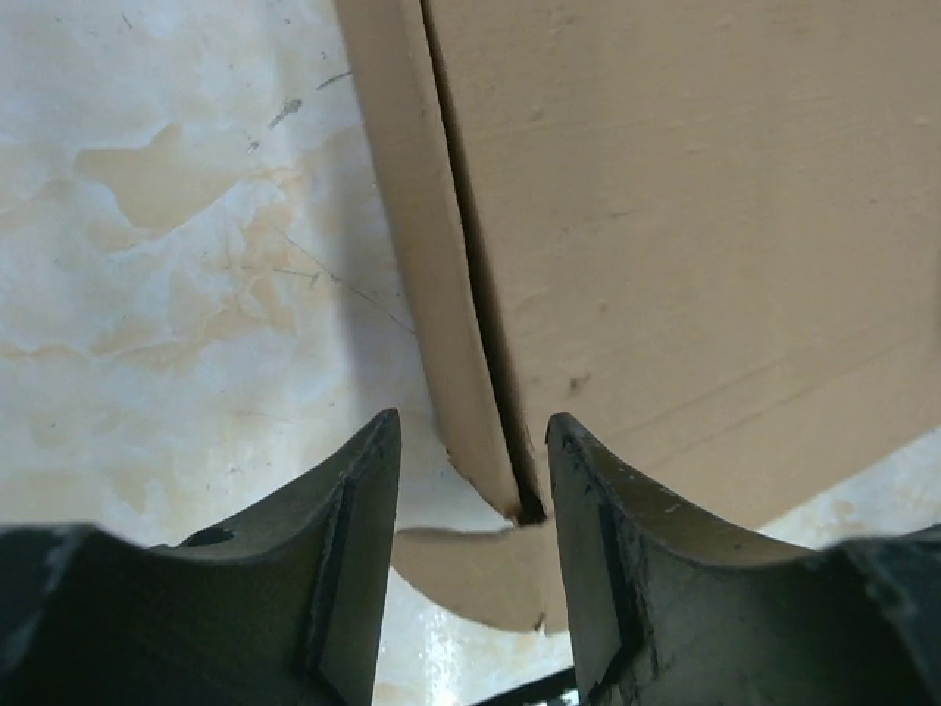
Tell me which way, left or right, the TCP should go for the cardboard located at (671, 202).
That's right.
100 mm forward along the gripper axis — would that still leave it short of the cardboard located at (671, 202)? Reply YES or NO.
NO.
